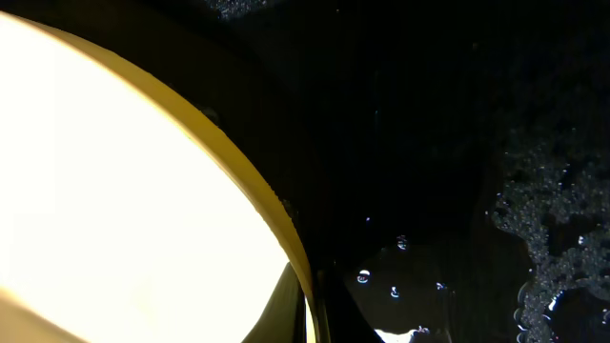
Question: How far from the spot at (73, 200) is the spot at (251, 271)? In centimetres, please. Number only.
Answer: 7.3

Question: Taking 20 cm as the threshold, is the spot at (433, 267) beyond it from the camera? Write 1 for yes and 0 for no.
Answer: 0

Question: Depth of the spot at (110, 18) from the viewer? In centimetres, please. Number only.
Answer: 8.0

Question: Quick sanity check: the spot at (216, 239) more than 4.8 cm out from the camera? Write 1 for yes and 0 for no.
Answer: 1

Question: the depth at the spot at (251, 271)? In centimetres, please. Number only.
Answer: 10.7

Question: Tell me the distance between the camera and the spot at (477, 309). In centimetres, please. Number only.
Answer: 9.4

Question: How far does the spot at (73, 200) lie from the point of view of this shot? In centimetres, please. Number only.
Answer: 11.5

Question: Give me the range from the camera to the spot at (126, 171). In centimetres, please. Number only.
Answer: 10.2

